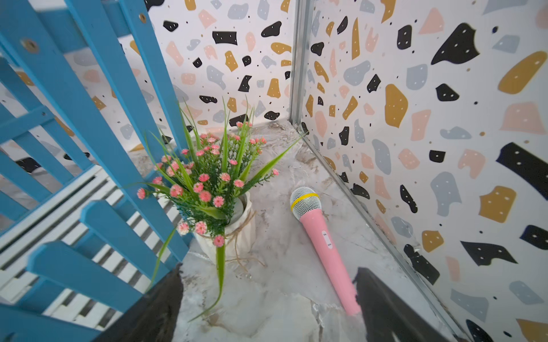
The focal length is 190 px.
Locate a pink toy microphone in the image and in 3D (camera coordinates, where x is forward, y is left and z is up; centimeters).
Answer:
[322,245], at (27.6, -7.6, -10.2)

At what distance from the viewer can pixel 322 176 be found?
0.405 m

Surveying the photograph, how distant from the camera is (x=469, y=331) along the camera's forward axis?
0.261m

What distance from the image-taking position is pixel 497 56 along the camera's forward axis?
0.188 metres

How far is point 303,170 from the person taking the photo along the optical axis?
0.416 meters

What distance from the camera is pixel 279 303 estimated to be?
0.252 m

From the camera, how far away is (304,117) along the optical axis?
0.565 m

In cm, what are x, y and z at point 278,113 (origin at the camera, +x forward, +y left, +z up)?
(57.7, -2.6, 15.6)

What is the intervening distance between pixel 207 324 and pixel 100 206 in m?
0.180

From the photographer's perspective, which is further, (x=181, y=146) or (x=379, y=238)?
(x=379, y=238)

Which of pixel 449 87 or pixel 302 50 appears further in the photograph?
pixel 302 50

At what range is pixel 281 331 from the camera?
0.765 ft

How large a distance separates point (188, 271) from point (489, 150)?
395 millimetres

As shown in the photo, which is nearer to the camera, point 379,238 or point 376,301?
point 376,301

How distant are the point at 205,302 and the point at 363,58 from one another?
430 mm

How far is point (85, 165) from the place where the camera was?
0.391 meters

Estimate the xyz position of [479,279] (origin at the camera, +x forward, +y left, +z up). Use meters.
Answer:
(0.239, -0.261, -0.128)

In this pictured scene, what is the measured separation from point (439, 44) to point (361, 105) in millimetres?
136
